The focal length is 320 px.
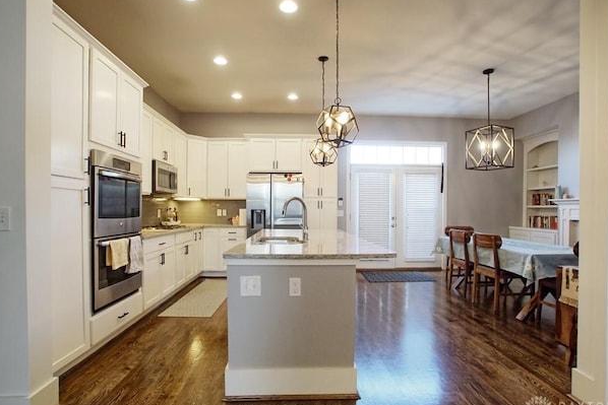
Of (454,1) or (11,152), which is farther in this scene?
(454,1)

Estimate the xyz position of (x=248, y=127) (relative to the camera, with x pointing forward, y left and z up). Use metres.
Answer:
(5.99, 1.02, 1.39)

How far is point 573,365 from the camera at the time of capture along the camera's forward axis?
236cm

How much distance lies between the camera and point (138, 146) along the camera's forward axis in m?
3.29

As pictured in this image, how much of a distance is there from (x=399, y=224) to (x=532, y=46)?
139 inches

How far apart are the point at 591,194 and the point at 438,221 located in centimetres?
443

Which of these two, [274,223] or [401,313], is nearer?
[401,313]

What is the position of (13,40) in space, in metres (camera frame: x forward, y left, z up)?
(1.79, 1.57, 0.88)

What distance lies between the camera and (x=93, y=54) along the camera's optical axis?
255cm

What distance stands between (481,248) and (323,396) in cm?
294

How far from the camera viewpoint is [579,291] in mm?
2015

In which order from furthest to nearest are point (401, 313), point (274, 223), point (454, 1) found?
point (274, 223) → point (401, 313) → point (454, 1)

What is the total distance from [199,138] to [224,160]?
1.82ft

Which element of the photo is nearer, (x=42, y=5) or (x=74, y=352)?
(x=42, y=5)

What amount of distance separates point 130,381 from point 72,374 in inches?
18.8

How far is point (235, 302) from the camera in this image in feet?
6.64

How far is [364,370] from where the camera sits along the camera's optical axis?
7.63 ft

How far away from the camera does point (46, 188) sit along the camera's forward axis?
1924 millimetres

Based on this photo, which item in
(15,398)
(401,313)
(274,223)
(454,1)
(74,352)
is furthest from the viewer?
(274,223)

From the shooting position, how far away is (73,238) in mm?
2316

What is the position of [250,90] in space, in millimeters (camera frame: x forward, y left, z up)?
(4850, 795, 1671)

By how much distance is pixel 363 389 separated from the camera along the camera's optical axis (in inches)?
81.9

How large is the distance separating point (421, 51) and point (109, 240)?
3.67m
